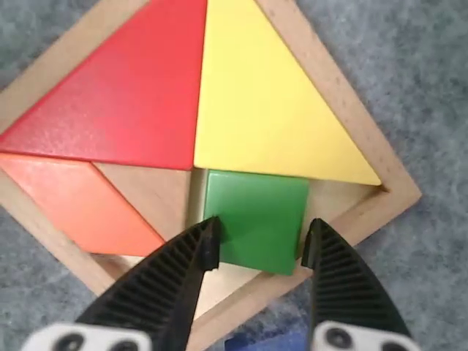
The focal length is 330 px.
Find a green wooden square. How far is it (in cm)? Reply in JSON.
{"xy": [257, 218], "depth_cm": 12.1}
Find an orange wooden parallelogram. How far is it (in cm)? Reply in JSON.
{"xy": [81, 208], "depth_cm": 12.2}
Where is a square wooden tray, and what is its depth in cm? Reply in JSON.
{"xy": [345, 110], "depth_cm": 11.6}
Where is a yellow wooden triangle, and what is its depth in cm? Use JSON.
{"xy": [263, 110], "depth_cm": 11.4}
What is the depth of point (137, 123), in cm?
11.4
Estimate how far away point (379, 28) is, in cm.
11.8
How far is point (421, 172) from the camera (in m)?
0.131
